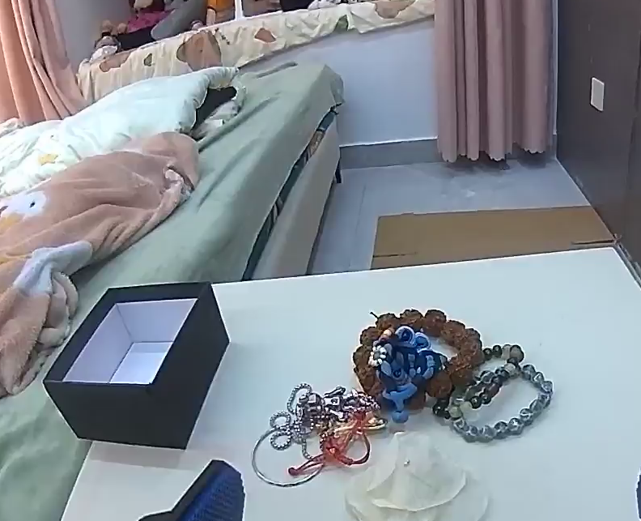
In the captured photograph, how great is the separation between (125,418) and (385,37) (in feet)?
5.63

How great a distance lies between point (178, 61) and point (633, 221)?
1.73 m

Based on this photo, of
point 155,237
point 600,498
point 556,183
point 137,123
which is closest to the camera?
point 600,498

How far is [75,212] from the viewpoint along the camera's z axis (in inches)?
25.03

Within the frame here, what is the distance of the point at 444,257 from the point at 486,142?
0.66 m

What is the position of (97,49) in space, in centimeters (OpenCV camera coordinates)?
(-111.8, -100.8, 207.7)

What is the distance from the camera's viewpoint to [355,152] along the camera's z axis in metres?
1.96

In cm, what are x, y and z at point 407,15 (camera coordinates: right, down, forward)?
(26.9, -89.9, 165.0)

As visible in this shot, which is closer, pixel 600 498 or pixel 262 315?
pixel 600 498

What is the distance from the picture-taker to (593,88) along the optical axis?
1276 mm

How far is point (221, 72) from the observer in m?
1.19

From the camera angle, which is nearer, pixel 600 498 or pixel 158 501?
pixel 600 498

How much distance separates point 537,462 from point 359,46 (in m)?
1.75

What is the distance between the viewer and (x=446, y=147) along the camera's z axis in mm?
1740

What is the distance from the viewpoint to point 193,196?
76.4 cm

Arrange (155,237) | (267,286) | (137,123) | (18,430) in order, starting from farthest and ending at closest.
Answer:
(137,123) > (155,237) > (267,286) > (18,430)

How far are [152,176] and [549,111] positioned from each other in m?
1.47

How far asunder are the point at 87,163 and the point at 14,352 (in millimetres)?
375

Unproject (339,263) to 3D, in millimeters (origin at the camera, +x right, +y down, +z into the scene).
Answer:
(53, 9, 1385)

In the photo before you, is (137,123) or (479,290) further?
(137,123)

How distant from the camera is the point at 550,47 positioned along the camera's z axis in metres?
1.53

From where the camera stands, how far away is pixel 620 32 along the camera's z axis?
1.03m

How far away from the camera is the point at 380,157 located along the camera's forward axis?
195.1cm
